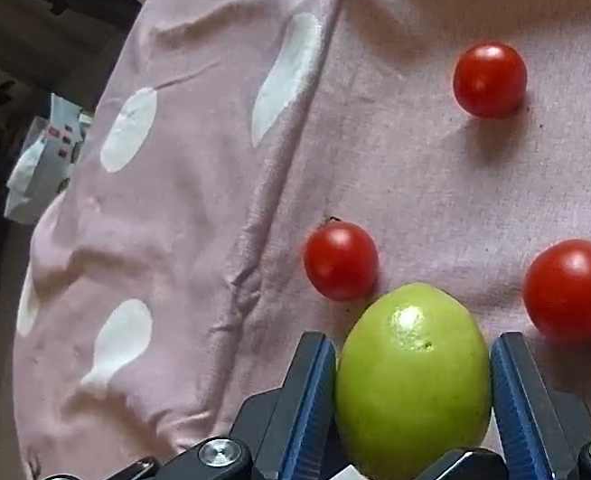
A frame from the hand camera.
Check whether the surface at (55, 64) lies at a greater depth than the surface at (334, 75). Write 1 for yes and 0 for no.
1
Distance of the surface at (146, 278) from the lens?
Approx. 320 mm.
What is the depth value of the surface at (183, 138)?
Approx. 341 mm.
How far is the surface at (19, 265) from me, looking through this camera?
Approx. 1791 mm.
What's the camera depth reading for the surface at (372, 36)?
Approx. 237 mm.
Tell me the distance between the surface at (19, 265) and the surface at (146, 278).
Approx. 1721 mm.
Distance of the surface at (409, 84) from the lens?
Approx. 229 mm.
